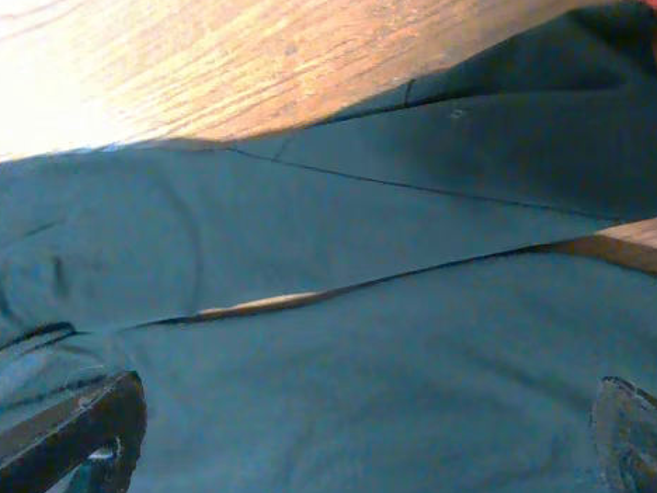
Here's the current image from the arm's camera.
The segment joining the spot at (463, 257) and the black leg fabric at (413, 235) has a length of 0.026 meters.
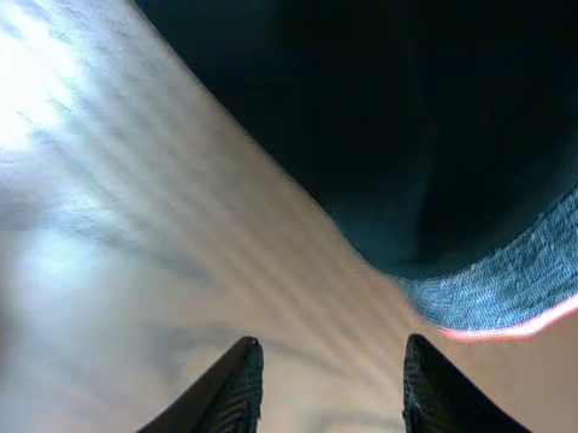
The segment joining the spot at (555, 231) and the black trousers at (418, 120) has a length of 0.054 meters.
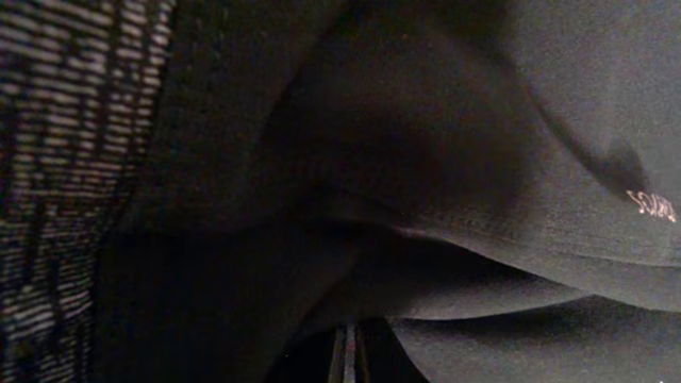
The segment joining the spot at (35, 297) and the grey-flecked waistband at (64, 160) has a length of 0.024 meters.
